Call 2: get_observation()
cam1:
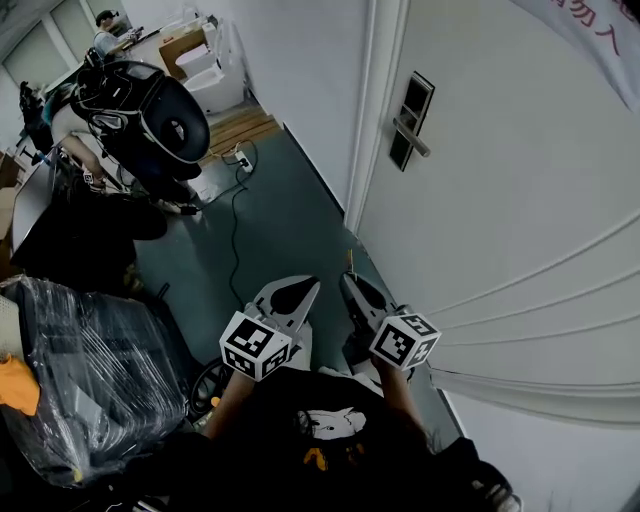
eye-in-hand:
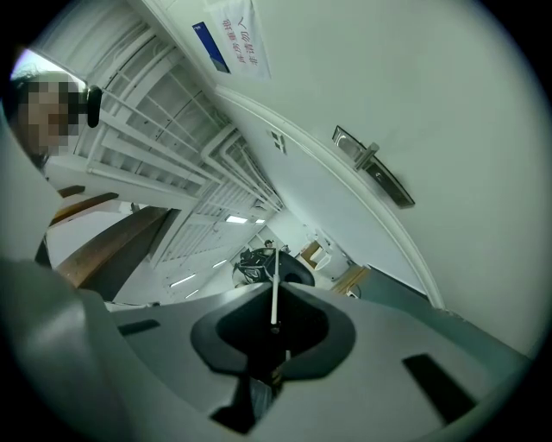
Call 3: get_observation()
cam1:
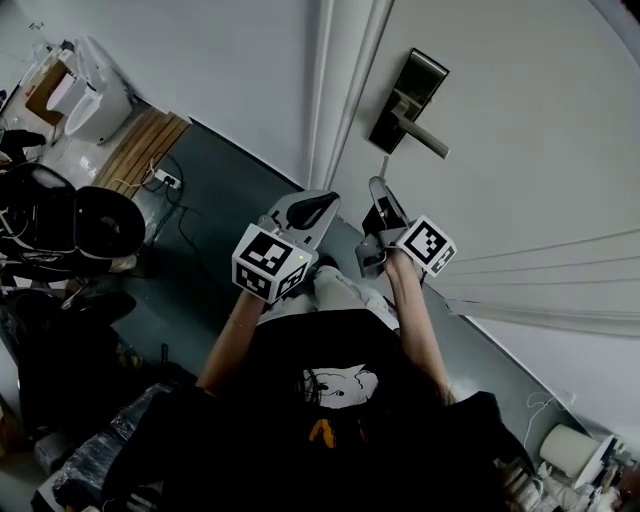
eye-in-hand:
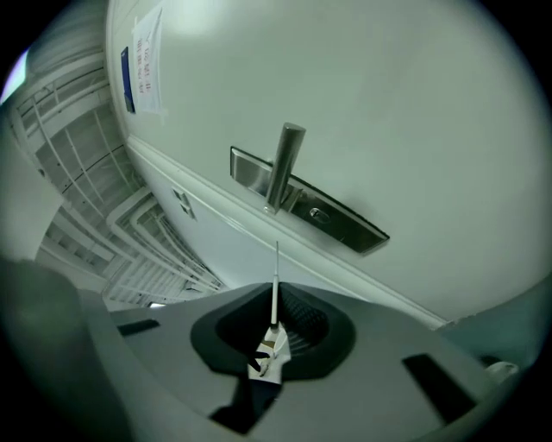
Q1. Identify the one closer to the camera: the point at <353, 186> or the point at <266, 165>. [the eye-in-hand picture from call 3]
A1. the point at <353, 186>

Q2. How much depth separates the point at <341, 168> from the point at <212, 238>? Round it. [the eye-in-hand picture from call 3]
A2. 0.6 meters

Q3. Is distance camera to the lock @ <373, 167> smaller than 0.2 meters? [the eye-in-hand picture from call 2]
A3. no

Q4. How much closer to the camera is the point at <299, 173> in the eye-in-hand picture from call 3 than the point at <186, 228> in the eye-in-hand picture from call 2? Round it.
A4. 2.1 meters

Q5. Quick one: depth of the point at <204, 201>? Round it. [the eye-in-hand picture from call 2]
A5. 2.0 meters

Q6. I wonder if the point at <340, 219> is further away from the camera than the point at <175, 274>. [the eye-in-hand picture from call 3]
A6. no

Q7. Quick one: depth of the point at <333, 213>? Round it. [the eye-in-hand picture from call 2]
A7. 1.1 meters

